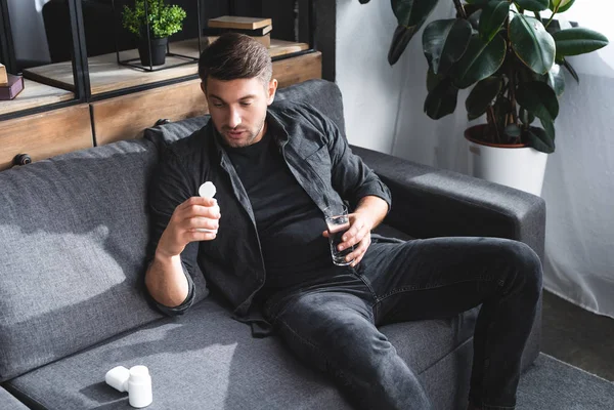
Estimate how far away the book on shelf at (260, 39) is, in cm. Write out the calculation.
Edge pixels: (205, 41), (270, 40)
Actual size ≈ 21.2 cm
Size in the image = sqrt((270 - 205)^2 + (41 - 40)^2) = 65 px
Focal length ≈ 780 px
Distance from the camera = focal length * actual size / size in the image = 780 * 21.2 / 65 = 254.4 cm
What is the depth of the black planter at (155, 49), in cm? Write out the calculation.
Edge pixels: (153, 37), (153, 66)
Actual size ≈ 8.7 cm
Size in the image = 66 - 37 = 29 px
Distance from the camera = focal length * actual size / size in the image = 780 * 8.7 / 29 = 234.0 cm
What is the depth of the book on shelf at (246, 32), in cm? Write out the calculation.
Edge pixels: (204, 33), (271, 30)
Actual size ≈ 21.9 cm
Size in the image = sqrt((271 - 204)^2 + (33 - 30)^2) = 67 px
Distance from the camera = focal length * actual size / size in the image = 780 * 21.9 / 67 = 255.0 cm
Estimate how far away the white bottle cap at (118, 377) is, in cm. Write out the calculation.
Edge pixels: (121, 365), (121, 392)
Actual size ≈ 5.6 cm
Size in the image = 392 - 365 = 27 px
Distance from the camera = focal length * actual size / size in the image = 780 * 5.6 / 27 = 161.8 cm
